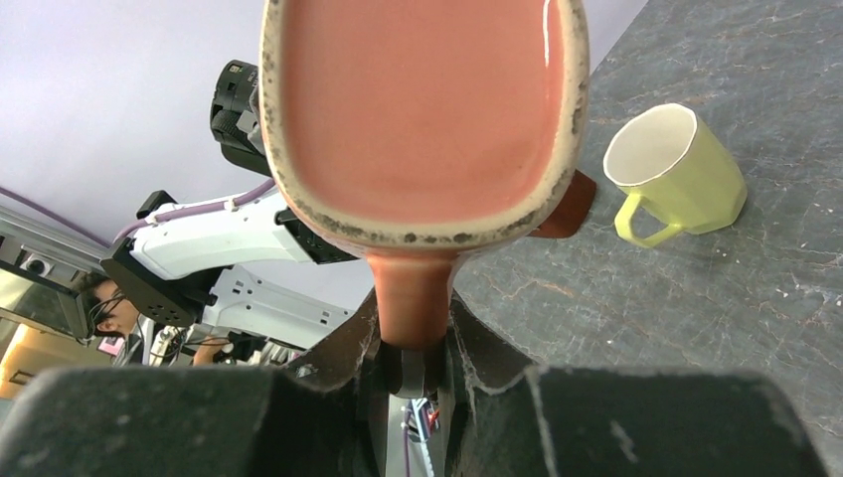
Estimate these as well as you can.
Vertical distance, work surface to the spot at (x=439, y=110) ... 35.2 cm
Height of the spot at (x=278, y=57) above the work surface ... 38.1 cm
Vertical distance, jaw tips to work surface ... 31.0 cm
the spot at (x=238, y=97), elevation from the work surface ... 40.0 cm
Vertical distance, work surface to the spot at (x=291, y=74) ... 37.8 cm
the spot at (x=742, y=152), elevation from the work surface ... 0.0 cm
